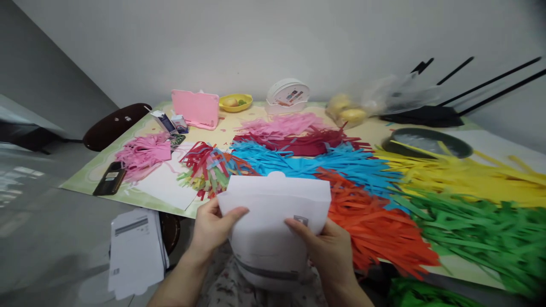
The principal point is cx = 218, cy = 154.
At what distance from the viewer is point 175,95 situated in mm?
613

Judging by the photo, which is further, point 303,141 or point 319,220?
point 303,141

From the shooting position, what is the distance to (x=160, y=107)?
86.3 centimetres

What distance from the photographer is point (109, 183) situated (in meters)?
0.466

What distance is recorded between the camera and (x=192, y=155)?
402mm

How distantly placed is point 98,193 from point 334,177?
72.4cm

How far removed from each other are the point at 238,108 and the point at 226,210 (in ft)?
2.140

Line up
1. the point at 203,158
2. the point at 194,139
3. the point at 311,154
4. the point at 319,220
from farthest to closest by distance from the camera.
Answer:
the point at 194,139 > the point at 311,154 > the point at 203,158 > the point at 319,220

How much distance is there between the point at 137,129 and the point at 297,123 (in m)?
0.776

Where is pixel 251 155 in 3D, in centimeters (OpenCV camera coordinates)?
(11.1, 0.5, 46.4)

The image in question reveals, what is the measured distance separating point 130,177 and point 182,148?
234mm

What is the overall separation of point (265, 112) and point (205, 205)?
0.664 meters

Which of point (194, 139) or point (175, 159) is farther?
point (194, 139)

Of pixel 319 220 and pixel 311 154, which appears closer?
pixel 319 220

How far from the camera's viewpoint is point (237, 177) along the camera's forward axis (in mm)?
216

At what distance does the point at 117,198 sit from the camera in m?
0.435

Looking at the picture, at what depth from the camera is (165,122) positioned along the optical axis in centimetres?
58.3

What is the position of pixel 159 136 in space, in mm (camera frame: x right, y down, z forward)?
(-268, -109, 610)

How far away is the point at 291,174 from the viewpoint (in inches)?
16.90

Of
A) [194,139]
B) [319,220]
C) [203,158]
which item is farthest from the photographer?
[194,139]

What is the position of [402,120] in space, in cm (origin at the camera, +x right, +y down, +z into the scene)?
(80.6, -20.1, 59.4)

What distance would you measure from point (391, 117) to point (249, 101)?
23.14 inches

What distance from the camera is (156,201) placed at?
0.410 metres
